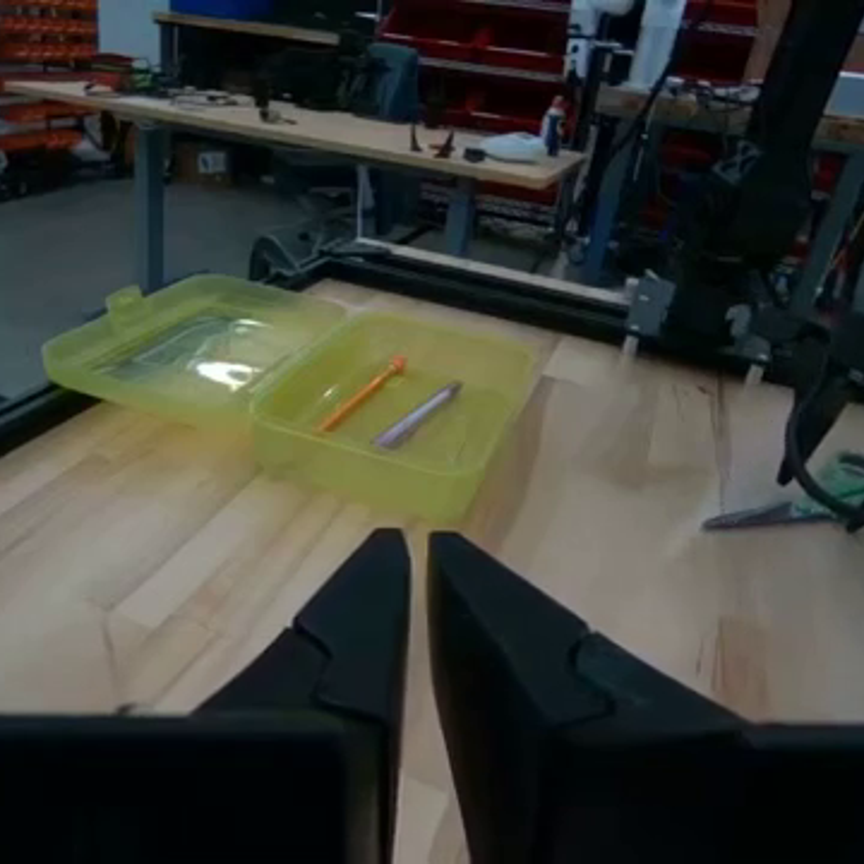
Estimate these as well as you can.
* **TCP approach distance the purple pen at pixel (x=402, y=430):** 38.2 cm.
